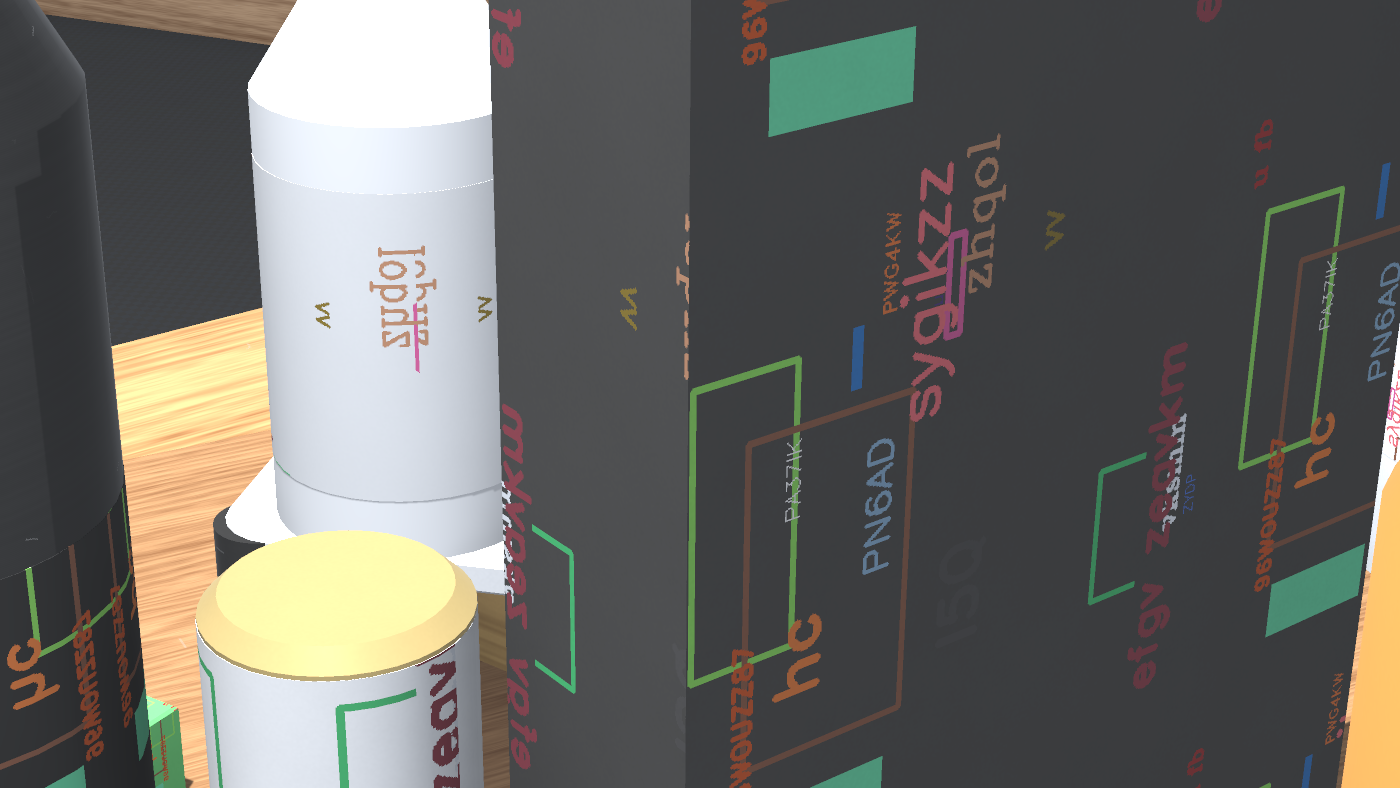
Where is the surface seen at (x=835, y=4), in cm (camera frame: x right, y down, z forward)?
(2.1, -6.1, 38.7)

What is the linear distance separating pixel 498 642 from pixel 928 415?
289 millimetres

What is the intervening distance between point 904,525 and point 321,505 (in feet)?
0.552

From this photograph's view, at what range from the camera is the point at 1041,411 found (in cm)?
45.2

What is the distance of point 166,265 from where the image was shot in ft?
9.556

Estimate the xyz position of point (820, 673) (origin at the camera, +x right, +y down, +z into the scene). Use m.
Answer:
(0.021, 0.049, 0.439)

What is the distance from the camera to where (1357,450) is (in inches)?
20.50

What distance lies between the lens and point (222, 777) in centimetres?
46.9

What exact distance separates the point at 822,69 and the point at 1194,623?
0.562ft

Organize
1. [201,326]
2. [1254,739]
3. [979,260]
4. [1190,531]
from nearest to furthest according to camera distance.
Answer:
[979,260] < [1190,531] < [1254,739] < [201,326]

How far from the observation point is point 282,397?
0.554 m

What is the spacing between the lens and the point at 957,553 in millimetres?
451

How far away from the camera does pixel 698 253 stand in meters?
0.387

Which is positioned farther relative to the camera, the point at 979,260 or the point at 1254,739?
the point at 1254,739

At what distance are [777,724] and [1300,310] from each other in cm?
14.0

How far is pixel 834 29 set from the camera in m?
0.389

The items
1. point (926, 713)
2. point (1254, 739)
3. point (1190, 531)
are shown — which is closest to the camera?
point (926, 713)

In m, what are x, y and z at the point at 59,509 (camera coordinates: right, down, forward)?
(-0.113, 0.020, 0.438)

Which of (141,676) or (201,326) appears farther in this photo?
(201,326)

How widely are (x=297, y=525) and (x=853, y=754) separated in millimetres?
168

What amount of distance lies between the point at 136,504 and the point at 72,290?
371mm

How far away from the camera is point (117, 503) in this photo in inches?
18.06
